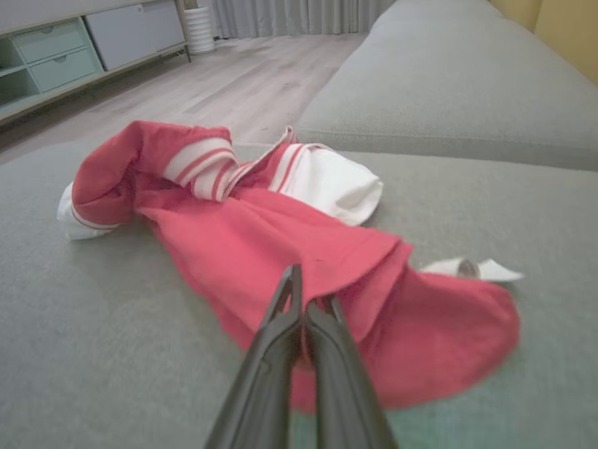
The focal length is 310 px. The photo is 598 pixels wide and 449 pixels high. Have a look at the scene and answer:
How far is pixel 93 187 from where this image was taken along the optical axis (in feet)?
0.697

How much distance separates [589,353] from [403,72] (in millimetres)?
606

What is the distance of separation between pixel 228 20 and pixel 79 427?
4.243 metres

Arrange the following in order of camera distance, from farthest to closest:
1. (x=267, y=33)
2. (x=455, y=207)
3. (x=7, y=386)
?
(x=267, y=33)
(x=455, y=207)
(x=7, y=386)

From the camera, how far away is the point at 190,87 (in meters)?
2.153

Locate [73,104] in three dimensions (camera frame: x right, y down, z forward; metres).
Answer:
(-1.572, -0.837, 2.172)

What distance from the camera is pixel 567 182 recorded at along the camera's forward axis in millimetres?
279

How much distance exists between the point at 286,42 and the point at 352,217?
11.097 feet

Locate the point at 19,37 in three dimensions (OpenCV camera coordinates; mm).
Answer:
(-1439, -968, 1580)

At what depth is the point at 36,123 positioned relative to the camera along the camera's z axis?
1931 millimetres

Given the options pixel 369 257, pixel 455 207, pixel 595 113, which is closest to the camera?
pixel 369 257

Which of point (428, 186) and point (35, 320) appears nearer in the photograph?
point (35, 320)

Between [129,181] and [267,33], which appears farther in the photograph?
[267,33]

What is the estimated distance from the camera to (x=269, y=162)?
10.74 inches

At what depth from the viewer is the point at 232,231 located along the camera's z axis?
0.188 m

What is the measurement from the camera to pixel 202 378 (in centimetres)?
15.7

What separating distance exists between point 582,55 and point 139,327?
1070 millimetres

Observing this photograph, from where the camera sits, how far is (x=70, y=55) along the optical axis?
183.6 centimetres

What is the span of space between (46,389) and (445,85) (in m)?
0.646

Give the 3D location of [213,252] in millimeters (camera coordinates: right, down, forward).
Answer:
(-49, 17, 177)

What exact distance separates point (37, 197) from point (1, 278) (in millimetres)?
137

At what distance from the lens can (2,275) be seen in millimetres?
241

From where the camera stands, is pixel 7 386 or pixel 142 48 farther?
pixel 142 48
